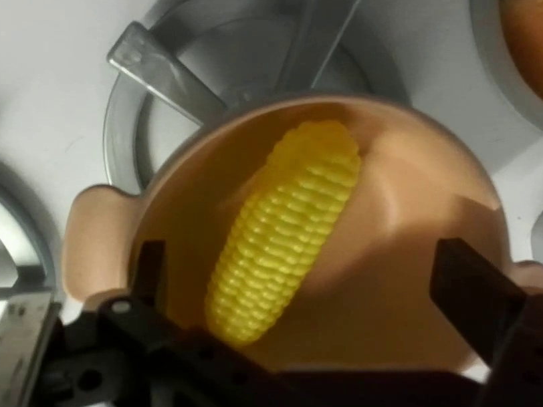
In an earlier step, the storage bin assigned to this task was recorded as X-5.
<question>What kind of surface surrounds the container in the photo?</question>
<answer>It is a pale surface with round gray fittings that resemble stove burners.</answer>
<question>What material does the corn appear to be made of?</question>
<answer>The corn appears to be made of smooth, shiny plastic.</answer>
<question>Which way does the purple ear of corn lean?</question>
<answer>The ear of corn is yellow, not purple.</answer>
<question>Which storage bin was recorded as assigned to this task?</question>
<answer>The storage bin recorded for this task was X-5.</answer>
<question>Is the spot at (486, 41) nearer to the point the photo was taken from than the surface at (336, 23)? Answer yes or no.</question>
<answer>No.</answer>
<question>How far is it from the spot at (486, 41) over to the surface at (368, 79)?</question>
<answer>5.0 centimetres.</answer>
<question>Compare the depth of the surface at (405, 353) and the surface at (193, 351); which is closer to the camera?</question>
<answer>The surface at (193, 351).</answer>
